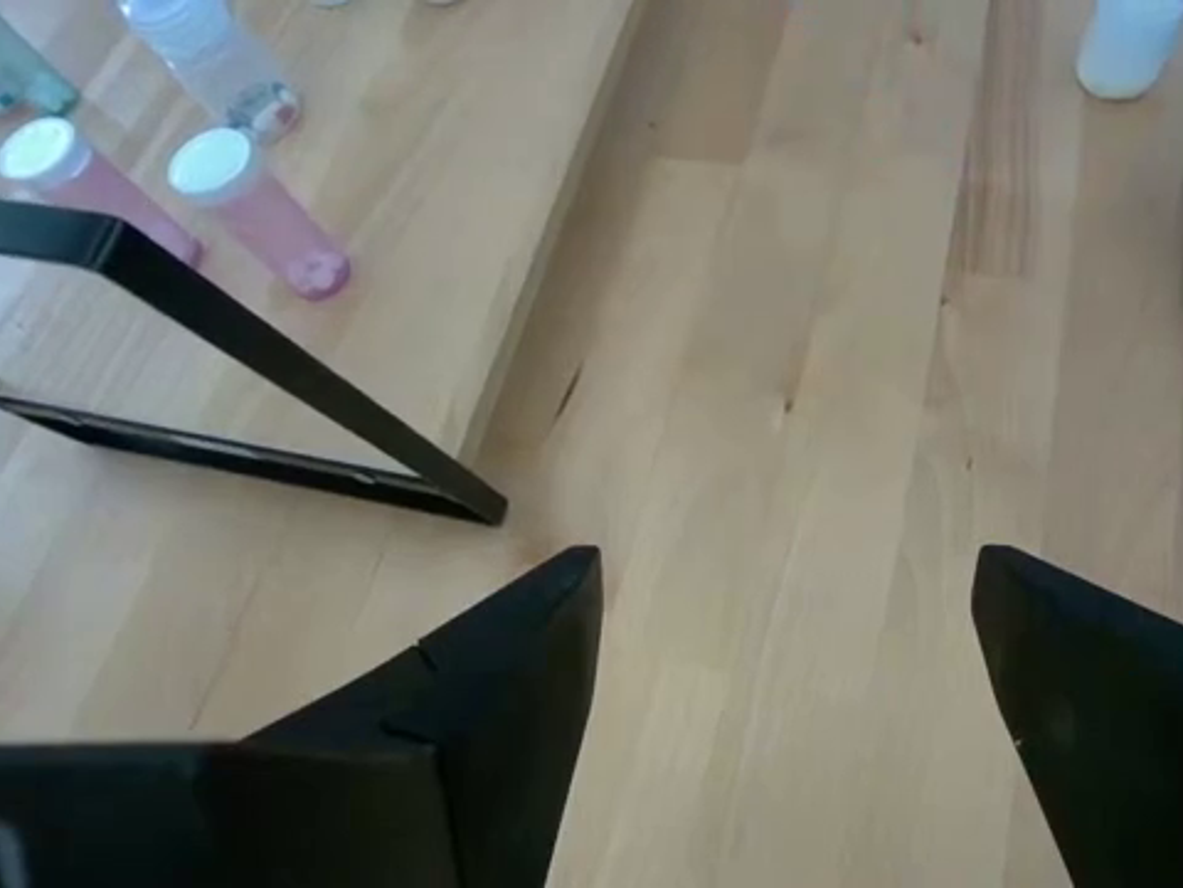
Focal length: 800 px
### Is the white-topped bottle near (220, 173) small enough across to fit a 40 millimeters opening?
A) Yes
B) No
A

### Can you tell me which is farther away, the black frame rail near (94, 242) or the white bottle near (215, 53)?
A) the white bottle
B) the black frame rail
A

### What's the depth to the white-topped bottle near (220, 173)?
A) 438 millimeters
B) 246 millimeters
B

